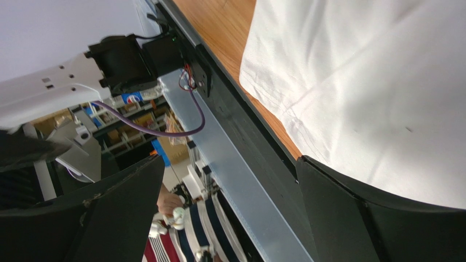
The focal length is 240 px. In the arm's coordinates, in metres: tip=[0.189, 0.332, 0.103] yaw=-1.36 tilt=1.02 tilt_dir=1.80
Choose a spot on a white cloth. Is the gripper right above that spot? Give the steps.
White cloth: at (372, 82)
Where the gripper would land: (330, 102)
Error right in the image ≈ 0.020 m
Error up in the image ≈ 0.035 m
Image right, in the arm's axes = (cos(yaw), sin(yaw)) = (cos(-1.36), sin(-1.36)) = (0.209, -0.978)
Image up, in the arm's axes = (-sin(yaw), cos(yaw)) = (0.978, 0.209)
Move = error right × image right + error up × image up = 0.020 × (0.209, -0.978) + 0.035 × (0.978, 0.209) = (0.038, -0.012) m
New position = tip + move = (0.189, 0.332) + (0.038, -0.012) = (0.227, 0.320) m
Distance to move = √(0.038² + (-0.012)²) = 0.040 m
Lined up (within 0.02 m)? 0.040 ≥ 0.02, so no
